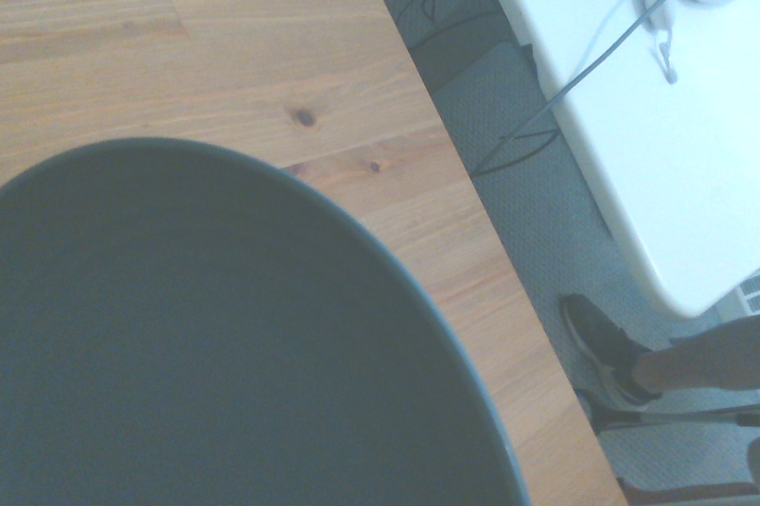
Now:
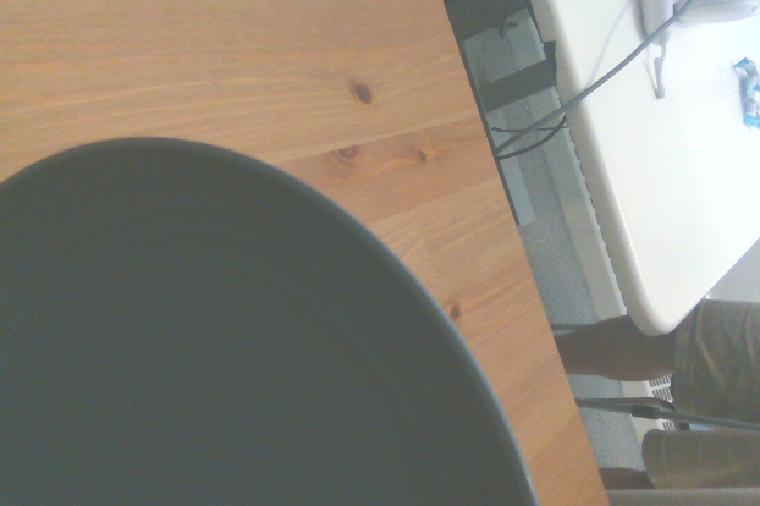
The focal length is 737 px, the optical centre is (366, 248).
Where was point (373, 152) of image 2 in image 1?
[317, 168]
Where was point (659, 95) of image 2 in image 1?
[670, 80]
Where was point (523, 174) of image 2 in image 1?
hidden
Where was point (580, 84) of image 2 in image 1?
[563, 78]
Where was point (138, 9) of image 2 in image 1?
[69, 73]
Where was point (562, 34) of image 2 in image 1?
[537, 35]
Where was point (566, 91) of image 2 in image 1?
[548, 89]
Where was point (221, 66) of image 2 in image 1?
[152, 110]
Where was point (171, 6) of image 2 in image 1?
[102, 67]
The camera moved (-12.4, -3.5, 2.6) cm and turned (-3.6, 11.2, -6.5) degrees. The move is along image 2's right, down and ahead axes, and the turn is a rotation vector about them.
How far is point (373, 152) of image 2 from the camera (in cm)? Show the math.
Match in image 1: (317, 168)
Lens distortion: small
Corrected for the turn = (317, 168) rotated by (3.6, -11.2, 6.5) degrees = (180, 104)
Disparity in x = 180 - 373 = -193 px
Pixels from centre = 180 - 366 = -186 px
Depth = (focal length · move right - pixels from centre · move ahead) / disparity = (737 · (-12.4) - (-186) · 2.6) / (-193) = (-9138.8 - (-483.6)) / (-193) = -8655.2 / (-193) = 44.8 cm
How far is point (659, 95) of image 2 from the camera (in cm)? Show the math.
Match in image 1: (670, 80)
Lens distortion: small
Corrected for the turn = (670, 80) rotated by (3.6, -11.2, 6.5) degrees = (534, 68)
Disparity in x = 534 - 659 = -125 px
Pixels from centre = 534 - 366 = 168 px
Depth = (focal length · move right - pixels from centre · move ahead) / disparity = (737 · (-12.4) - 168 · 2.6) / (-125) = (-9138.8 - 436.8) / (-125) = -9575.6 / (-125) = 76.6 cm
